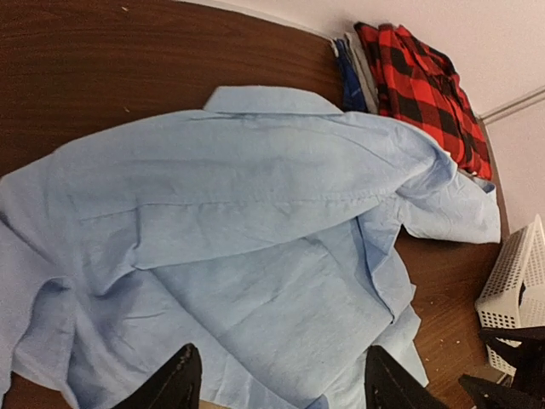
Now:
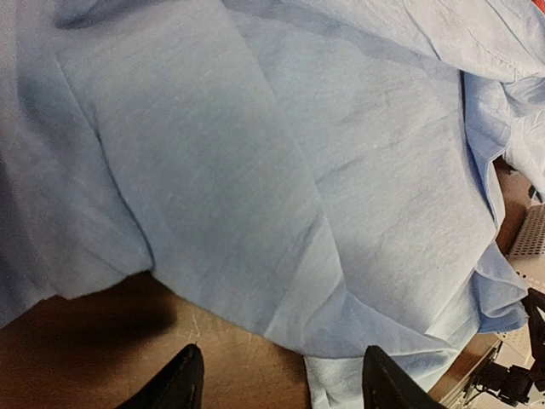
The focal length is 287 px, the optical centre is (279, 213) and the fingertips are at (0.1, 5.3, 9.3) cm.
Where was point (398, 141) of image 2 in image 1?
[279, 293]
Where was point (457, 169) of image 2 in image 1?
[336, 292]
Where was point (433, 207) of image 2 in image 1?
[314, 325]
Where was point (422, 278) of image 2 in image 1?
[310, 370]
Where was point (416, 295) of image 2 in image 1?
[306, 381]
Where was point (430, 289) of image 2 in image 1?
[317, 376]
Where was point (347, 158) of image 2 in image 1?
[243, 316]
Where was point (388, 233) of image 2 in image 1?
[281, 349]
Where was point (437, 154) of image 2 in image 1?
[315, 289]
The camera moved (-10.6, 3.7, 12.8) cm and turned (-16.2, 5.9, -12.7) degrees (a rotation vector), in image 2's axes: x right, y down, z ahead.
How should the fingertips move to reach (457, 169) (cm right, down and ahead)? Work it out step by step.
In image 1: (336, 292)
Lens distortion: too large to triangulate
Estimated depth ~ 17.4 cm
Right of the camera ~ 12.5 cm
Down from the camera ~ -3.0 cm
From the fingertips = (right, down, depth) - fingertips = (12.5, -3.0, 17.4) - (0.1, 5.3, 9.3) = (12.4, -8.3, 8.1) cm
Would closing now pinch that exact spot? no
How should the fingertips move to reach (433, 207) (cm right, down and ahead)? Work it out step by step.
In image 1: (314, 325)
Lens distortion: too large to triangulate
Estimated depth ~ 16.4 cm
Right of the camera ~ 9.7 cm
Down from the camera ~ -0.4 cm
From the fingertips = (right, down, depth) - fingertips = (9.7, -0.4, 16.4) - (0.1, 5.3, 9.3) = (9.6, -5.7, 7.1) cm
Would closing now pinch that exact spot? no
